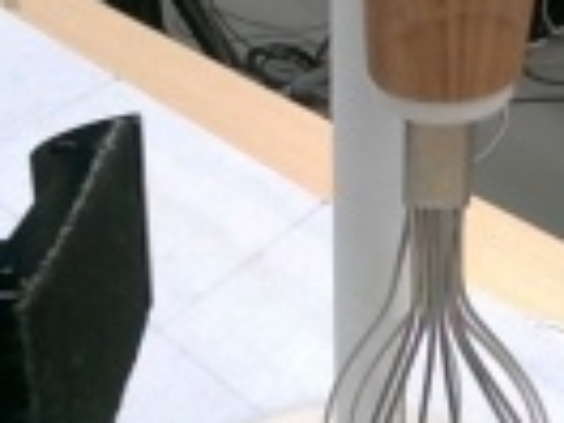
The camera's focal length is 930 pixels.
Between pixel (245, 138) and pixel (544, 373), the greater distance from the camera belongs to pixel (245, 138).
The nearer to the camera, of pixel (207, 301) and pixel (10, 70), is pixel (207, 301).
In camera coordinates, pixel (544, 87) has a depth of 70.2 inches.
